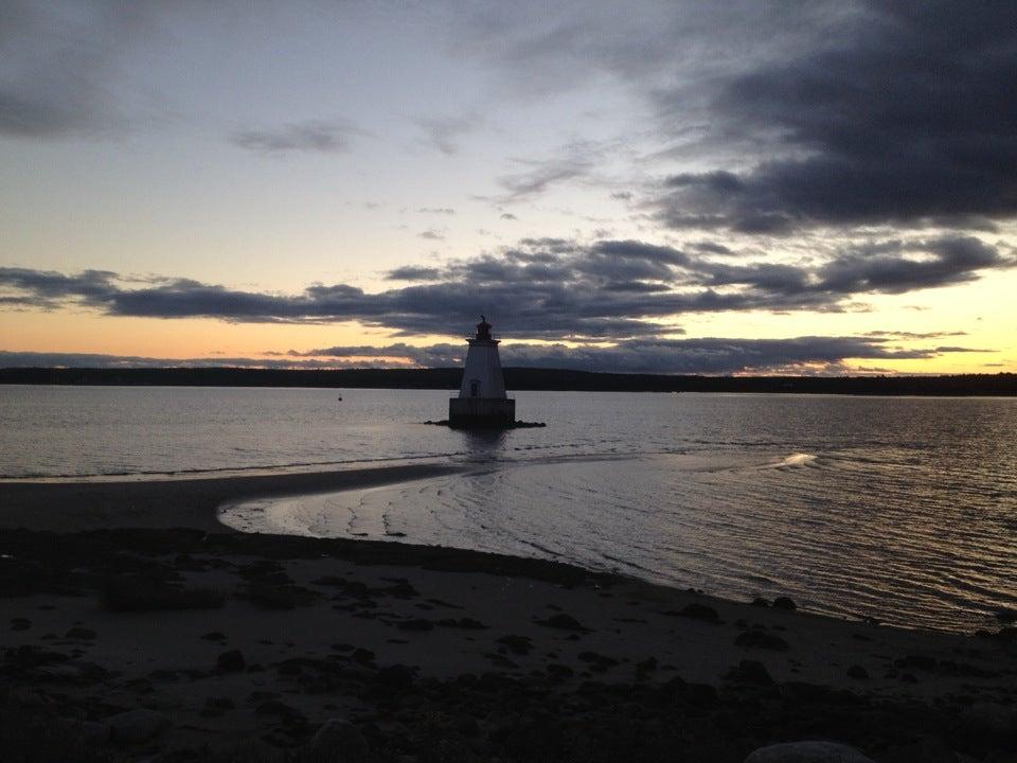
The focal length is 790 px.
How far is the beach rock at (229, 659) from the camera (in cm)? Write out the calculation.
Endpoints: (216, 663), (246, 663)
Physical size ≈ 33.3 cm
Size in pixels = 246 - 216 = 30 px
Depth = focal length × physical size / size in pixels = 790 × 33.3 / 30 = 876.9 cm
